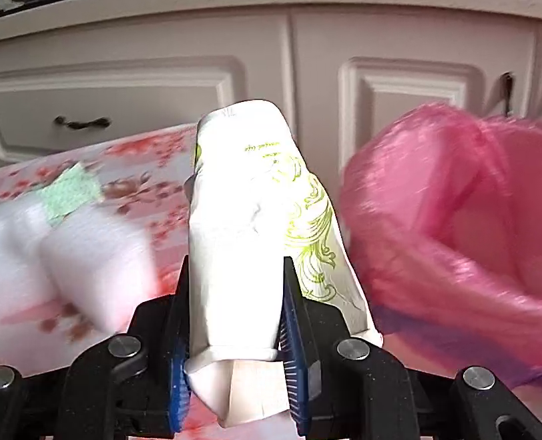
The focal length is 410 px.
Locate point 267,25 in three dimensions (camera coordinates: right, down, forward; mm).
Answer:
(-2, -226, 444)

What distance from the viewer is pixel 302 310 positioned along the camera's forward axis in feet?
0.309

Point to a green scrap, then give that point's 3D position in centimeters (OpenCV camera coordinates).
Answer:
[70, 190], at (-18.8, -2.5, 35.5)

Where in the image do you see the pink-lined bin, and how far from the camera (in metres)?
(520,243), 0.357 metres

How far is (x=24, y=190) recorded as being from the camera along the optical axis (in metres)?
0.423

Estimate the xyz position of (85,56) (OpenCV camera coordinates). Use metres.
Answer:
(-0.280, -0.245, 0.543)

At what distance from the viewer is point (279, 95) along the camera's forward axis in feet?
1.623

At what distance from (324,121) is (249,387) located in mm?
437

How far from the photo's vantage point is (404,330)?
0.218 metres

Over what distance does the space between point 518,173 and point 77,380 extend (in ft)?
1.232

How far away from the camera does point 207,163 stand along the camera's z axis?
117 mm

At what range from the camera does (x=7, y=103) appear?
2.176 feet

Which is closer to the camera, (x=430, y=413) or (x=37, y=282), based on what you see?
(x=430, y=413)

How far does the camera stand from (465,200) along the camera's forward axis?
1.206 feet

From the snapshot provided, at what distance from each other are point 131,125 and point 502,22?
0.530 metres

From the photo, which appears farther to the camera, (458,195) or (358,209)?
(458,195)

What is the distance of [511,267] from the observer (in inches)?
14.68

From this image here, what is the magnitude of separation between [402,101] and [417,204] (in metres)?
0.152

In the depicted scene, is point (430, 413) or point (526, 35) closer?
point (430, 413)
